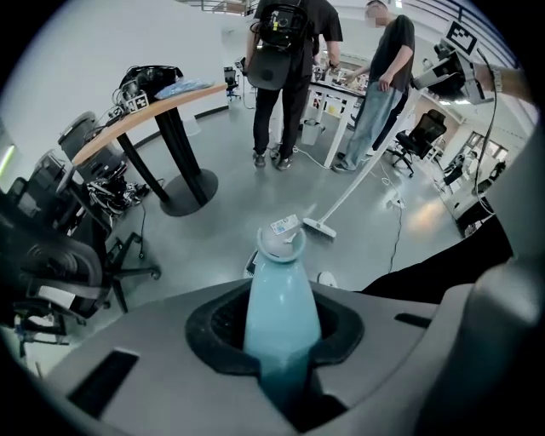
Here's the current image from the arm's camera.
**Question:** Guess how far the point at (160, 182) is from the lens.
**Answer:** around 44.4 inches

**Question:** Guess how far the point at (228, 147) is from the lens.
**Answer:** around 57.6 inches

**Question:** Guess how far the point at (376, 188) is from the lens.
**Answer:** around 48.3 inches

